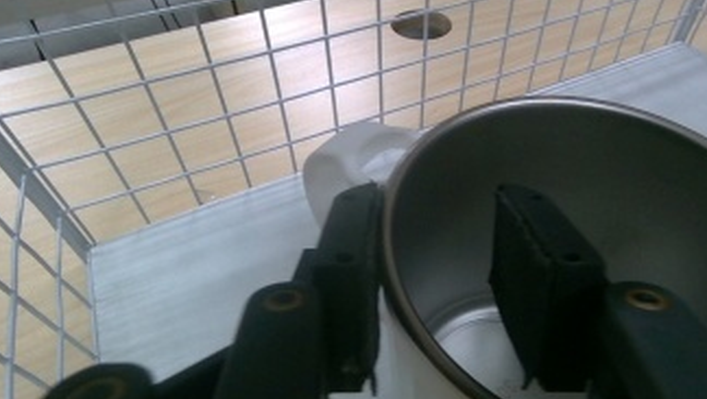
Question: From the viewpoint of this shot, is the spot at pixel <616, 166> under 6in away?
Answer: yes

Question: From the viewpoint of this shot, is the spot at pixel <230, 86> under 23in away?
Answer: yes

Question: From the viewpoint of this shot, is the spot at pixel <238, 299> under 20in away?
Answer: yes

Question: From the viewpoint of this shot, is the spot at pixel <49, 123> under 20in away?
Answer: yes

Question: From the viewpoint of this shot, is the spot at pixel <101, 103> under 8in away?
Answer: no

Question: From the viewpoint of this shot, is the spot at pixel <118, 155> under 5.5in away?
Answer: no

